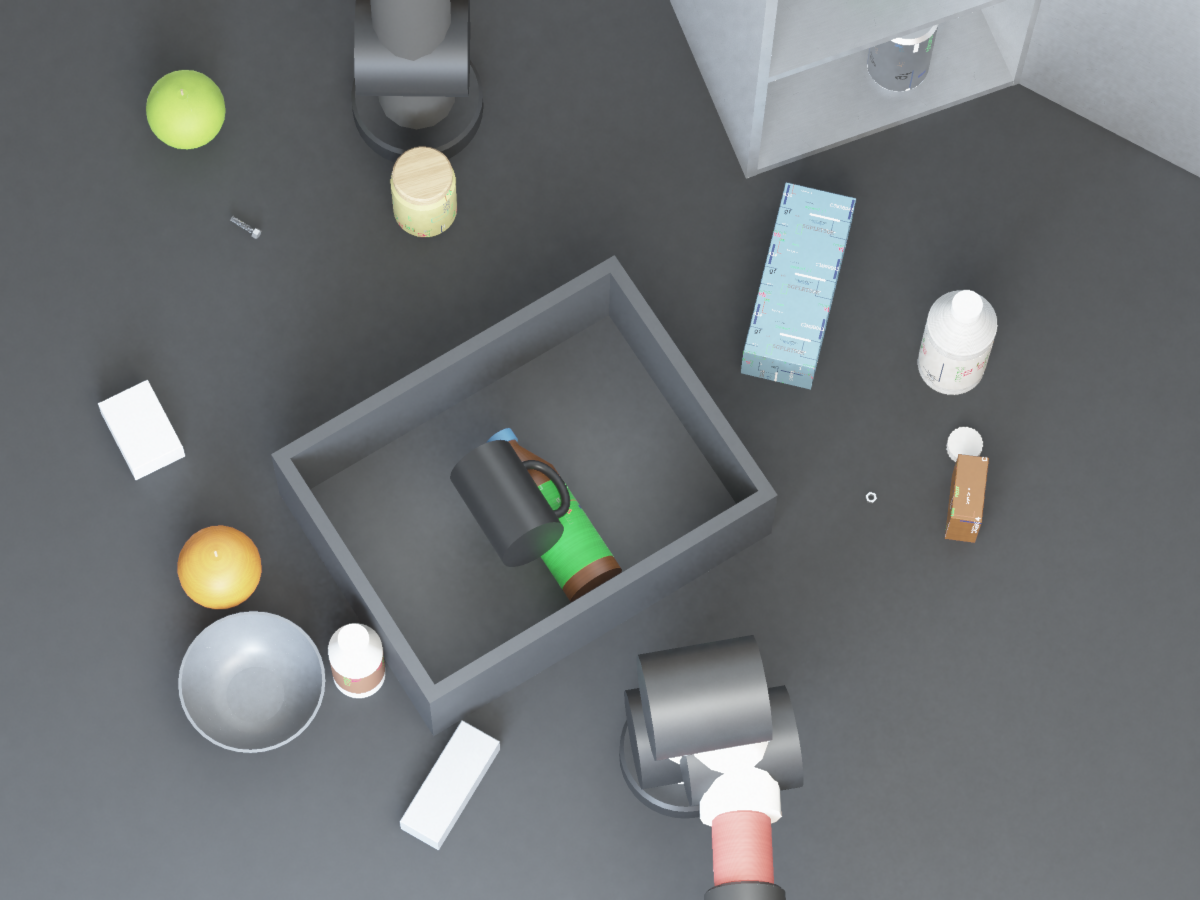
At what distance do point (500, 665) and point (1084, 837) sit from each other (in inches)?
23.70

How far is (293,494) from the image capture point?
3826mm

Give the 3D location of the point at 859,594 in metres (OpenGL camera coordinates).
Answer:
(0.261, -0.145, -3.901)

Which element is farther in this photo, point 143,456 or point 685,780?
point 143,456

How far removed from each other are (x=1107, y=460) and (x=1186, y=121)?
356 millimetres

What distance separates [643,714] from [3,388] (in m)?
0.768

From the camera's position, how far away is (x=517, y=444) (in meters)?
3.907

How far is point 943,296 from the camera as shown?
3884 millimetres

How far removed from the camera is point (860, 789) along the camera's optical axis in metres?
3.833

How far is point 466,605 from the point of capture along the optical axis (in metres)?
3.889

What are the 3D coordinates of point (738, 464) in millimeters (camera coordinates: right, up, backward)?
(137, -14, -3826)

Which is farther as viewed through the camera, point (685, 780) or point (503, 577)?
point (503, 577)

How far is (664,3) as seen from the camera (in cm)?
411.8

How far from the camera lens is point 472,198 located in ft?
13.256

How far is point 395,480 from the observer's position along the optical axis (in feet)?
12.902

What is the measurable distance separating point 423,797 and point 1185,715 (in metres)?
0.763
